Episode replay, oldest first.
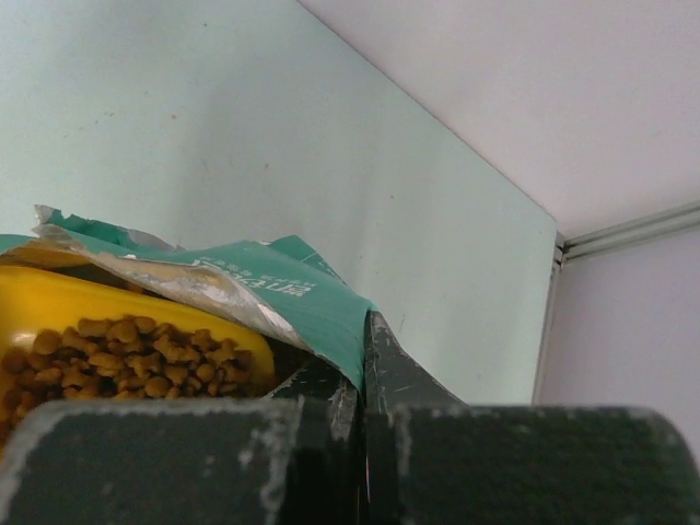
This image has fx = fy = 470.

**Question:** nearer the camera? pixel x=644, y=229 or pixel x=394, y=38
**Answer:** Pixel x=394, y=38.

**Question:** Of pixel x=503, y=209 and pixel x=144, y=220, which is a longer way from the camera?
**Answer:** Pixel x=503, y=209.

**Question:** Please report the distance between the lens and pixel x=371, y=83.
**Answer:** About 0.64m.

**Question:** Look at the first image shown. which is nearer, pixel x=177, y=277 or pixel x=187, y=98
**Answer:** Pixel x=177, y=277.

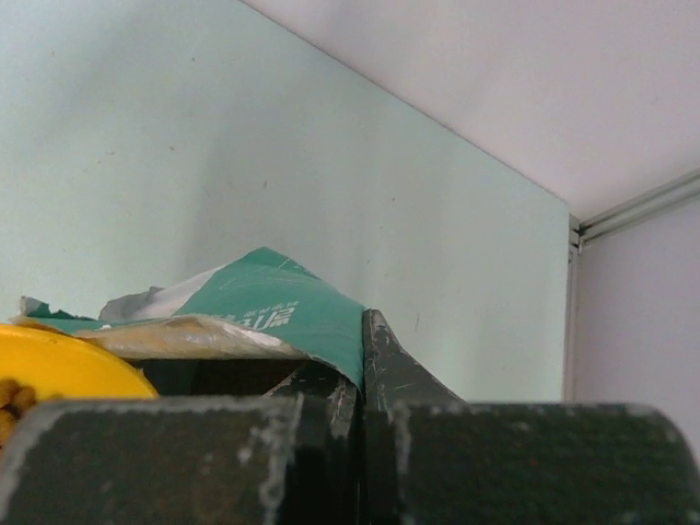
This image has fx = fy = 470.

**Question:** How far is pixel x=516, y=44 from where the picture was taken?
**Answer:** About 0.57m.

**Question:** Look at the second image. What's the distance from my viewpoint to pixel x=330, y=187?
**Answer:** About 0.58m.

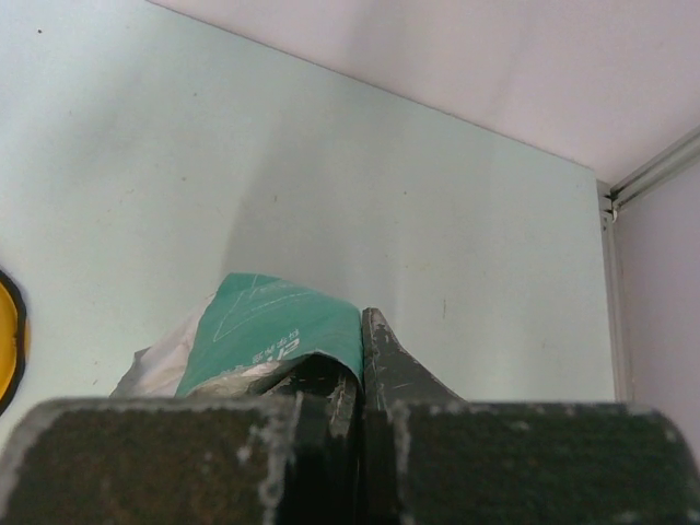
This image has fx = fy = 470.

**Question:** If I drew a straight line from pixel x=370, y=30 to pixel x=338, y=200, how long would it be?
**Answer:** About 0.23m.

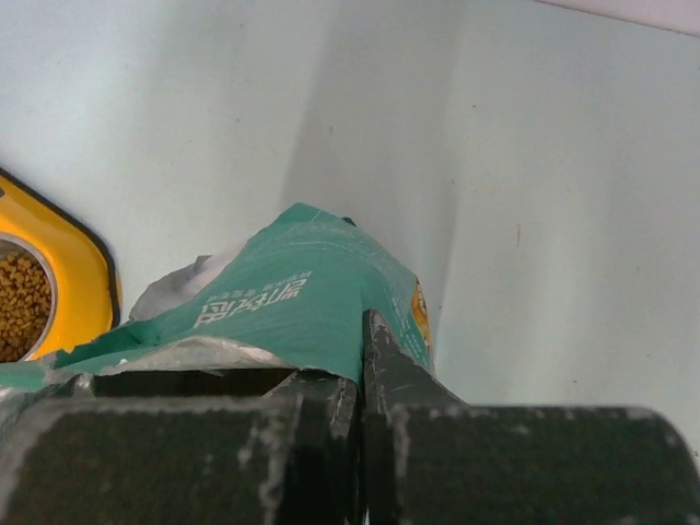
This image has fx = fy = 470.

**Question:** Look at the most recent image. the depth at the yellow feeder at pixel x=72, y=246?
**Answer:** About 0.47m.

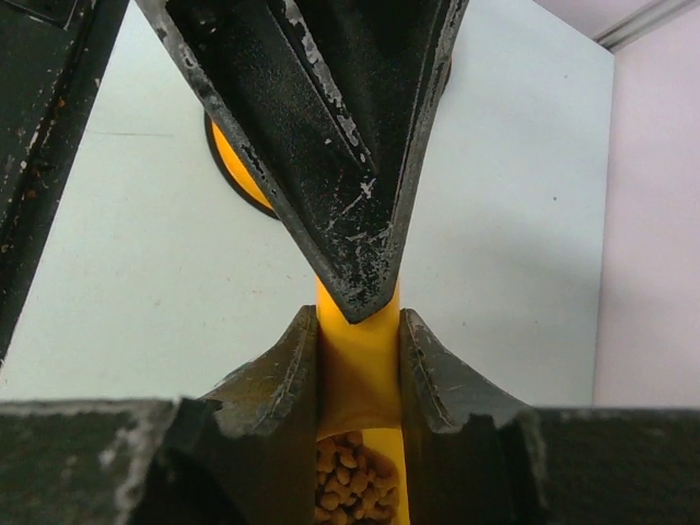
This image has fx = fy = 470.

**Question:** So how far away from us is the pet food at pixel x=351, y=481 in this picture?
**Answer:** About 0.14m.

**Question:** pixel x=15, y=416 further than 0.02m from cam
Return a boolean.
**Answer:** True

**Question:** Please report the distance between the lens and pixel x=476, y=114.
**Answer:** About 0.65m.

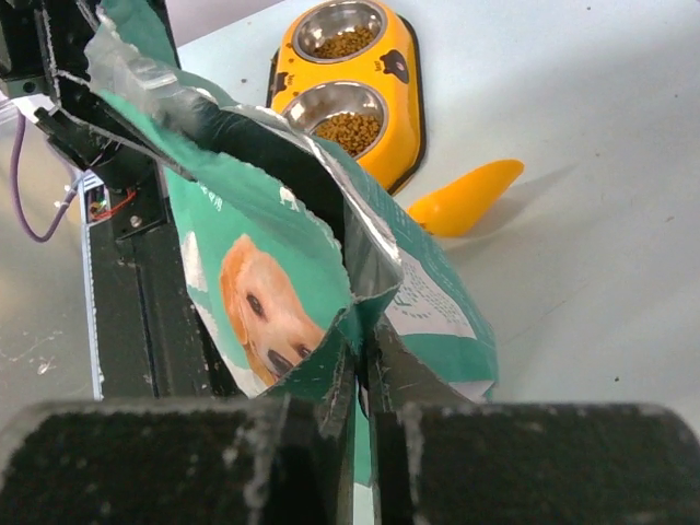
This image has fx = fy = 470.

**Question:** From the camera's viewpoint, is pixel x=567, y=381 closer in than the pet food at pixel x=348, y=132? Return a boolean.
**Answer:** True

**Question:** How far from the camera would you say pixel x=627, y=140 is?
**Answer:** About 0.52m.

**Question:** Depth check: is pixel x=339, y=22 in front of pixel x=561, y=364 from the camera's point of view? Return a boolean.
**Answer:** False

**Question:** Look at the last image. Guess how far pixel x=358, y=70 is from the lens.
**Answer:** About 0.60m.

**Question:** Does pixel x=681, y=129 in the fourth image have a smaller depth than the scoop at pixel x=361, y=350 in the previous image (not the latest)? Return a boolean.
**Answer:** False

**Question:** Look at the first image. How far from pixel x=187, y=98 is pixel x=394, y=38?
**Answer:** About 0.28m.

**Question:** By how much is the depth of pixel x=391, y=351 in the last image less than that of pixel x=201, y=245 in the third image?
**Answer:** 0.41m.

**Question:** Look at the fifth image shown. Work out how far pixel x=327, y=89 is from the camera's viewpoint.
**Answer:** About 0.10m.

